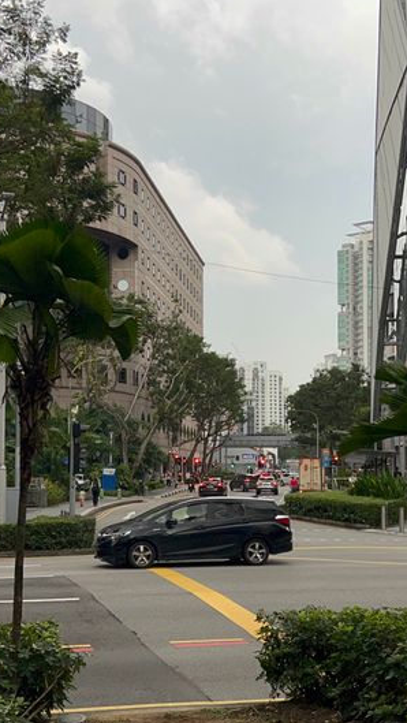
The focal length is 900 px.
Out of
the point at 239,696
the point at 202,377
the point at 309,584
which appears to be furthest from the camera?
the point at 202,377

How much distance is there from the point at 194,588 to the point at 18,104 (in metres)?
13.0

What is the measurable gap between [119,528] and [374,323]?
65061 mm

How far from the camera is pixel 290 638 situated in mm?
6487

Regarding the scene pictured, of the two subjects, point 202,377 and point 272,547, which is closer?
point 272,547

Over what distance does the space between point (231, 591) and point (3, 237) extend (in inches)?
378

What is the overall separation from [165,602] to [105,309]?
26.3 feet

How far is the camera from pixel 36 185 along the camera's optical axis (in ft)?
73.5

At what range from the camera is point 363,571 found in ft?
54.7

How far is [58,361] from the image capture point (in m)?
6.28

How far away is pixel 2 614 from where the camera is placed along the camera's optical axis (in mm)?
11800

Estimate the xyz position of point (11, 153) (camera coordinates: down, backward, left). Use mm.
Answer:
(-5040, -22177, 4672)

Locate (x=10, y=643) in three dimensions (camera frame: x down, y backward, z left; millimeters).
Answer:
(1864, -5863, 1280)

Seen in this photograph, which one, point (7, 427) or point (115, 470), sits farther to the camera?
point (115, 470)

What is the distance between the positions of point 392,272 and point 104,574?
60580 mm

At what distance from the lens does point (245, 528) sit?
59.4 feet

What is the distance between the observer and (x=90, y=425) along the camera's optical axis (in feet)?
199

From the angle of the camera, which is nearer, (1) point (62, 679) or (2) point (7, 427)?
(1) point (62, 679)

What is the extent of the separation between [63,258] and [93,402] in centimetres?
5735

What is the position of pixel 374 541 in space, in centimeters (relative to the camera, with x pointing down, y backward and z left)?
(520, -2576, -495)

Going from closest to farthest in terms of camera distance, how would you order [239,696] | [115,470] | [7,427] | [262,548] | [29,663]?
[29,663] < [239,696] < [262,548] < [7,427] < [115,470]

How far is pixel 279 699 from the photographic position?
743 cm

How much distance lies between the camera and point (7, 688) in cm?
552
